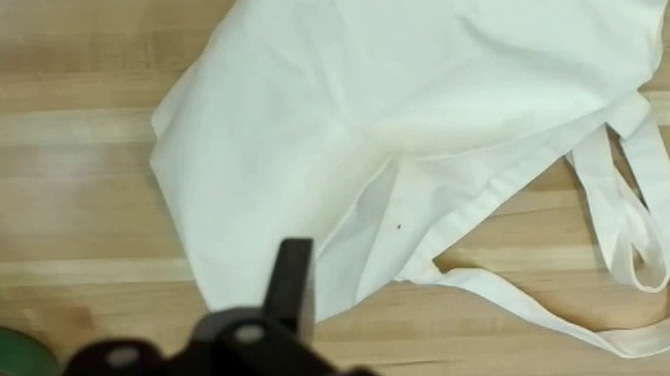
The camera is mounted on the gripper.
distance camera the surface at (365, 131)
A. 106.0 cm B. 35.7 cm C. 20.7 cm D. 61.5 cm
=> B
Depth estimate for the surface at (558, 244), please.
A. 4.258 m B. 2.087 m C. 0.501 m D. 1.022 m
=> C
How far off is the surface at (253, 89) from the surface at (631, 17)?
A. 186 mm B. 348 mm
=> A
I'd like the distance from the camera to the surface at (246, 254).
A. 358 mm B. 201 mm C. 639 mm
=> A
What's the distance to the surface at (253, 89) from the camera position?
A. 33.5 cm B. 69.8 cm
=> A
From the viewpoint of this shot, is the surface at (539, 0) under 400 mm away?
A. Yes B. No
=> A
